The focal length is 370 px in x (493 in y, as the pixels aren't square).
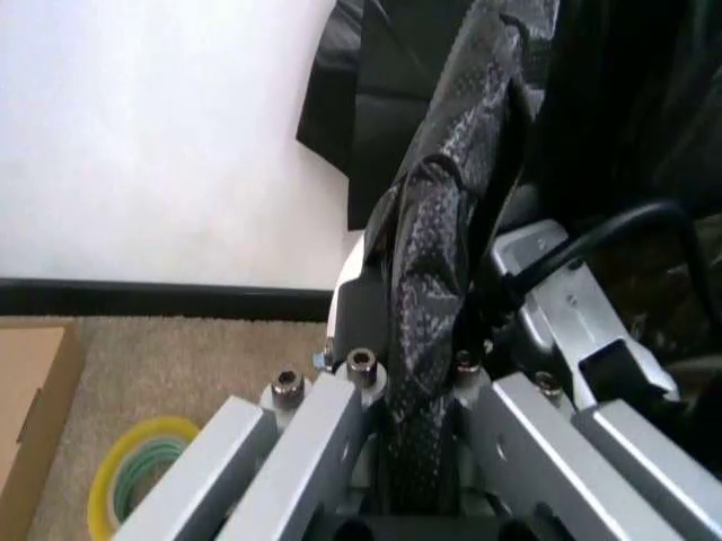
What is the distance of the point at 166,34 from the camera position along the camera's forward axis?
0.371 metres

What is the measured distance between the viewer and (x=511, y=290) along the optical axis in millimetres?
146

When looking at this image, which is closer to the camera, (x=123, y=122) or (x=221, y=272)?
(x=123, y=122)

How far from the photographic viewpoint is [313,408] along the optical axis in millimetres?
79

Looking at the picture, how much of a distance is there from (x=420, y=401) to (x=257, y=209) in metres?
0.443

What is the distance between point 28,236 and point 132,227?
0.405 ft

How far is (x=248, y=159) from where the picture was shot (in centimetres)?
45.7

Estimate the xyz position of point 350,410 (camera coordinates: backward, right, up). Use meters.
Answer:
(-0.083, -0.001, -0.023)

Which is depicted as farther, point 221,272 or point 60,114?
point 221,272

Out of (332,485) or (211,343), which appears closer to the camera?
(332,485)

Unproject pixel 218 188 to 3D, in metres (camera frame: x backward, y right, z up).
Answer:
(-0.472, -0.178, 0.082)

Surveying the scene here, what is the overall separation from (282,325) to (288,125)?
0.254 meters

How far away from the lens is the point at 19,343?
1.452 ft

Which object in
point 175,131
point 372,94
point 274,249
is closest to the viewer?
point 372,94

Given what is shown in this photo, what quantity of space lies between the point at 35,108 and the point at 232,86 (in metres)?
0.205

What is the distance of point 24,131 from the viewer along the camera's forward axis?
1.303 feet

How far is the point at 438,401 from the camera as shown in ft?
0.296

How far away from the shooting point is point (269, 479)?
6.5 cm

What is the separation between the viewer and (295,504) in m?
0.061

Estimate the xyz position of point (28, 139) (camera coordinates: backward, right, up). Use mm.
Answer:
(-403, -362, 112)

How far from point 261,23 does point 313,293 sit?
306mm

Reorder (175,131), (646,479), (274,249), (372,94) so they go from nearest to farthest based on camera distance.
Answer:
(646,479)
(372,94)
(175,131)
(274,249)

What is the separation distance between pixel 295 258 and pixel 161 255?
0.185 m
